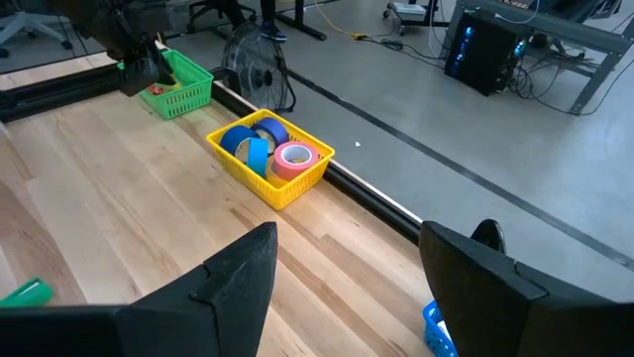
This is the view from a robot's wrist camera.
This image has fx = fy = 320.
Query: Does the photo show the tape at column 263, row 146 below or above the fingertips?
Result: above
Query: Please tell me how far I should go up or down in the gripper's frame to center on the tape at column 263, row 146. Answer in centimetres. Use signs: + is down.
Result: 5.6
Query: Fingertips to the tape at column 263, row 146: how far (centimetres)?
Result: 34.6
